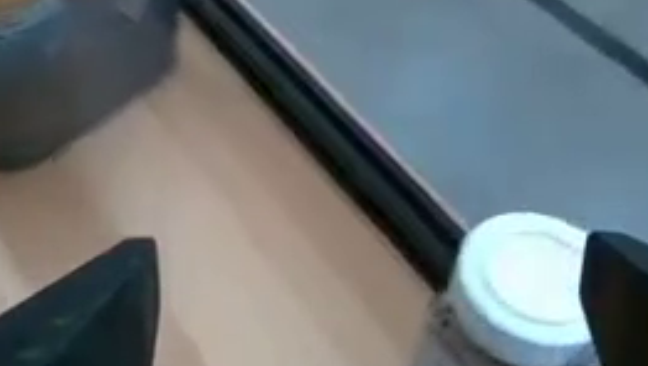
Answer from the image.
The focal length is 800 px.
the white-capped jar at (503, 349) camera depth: 22.5 centimeters
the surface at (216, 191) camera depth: 38.0 centimeters
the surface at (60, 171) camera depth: 37.9 centimeters
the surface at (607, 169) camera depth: 164.9 centimeters
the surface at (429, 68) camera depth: 179.8 centimeters
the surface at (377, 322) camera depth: 34.3 centimeters
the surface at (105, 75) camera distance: 38.0 centimeters
